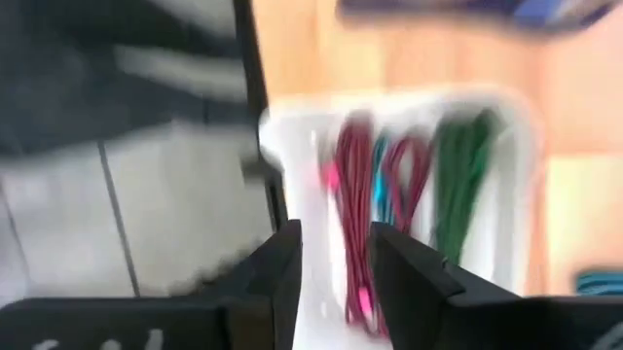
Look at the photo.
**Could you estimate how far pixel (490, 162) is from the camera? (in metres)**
That's 0.202 m.

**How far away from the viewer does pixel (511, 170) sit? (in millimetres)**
Pixel (511, 170) sits about 197 mm away.

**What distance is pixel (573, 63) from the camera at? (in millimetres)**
Roughly 172 mm.

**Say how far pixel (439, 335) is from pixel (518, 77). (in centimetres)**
approx 18.1 cm

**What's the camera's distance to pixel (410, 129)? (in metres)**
The camera is 0.218 m from pixel (410, 129).

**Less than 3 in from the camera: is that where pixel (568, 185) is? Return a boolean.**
False

